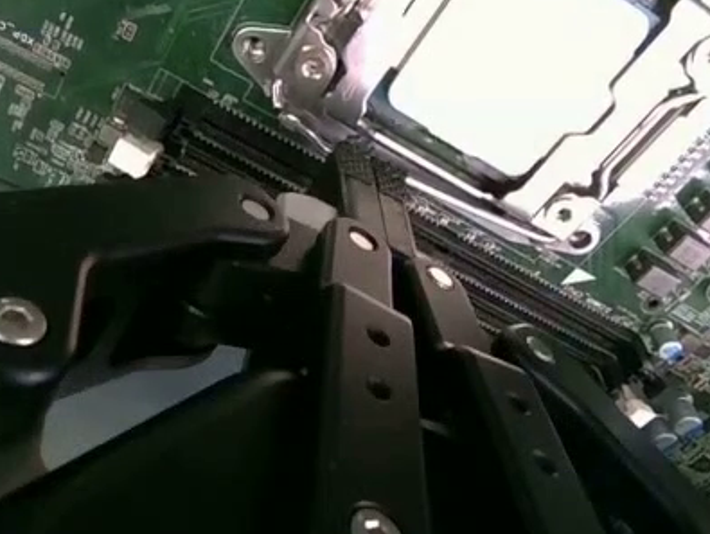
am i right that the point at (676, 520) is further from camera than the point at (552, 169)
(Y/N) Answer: N
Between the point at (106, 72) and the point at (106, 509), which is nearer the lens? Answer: The point at (106, 509) is the nearer one.
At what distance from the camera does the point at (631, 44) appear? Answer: Maybe 5.8 inches.
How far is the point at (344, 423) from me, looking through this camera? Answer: Roughly 2.9 inches.
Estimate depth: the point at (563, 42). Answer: The depth is 5.8 inches.
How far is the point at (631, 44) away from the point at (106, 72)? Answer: ~4.4 inches
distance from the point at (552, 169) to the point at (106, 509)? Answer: 5.1 inches
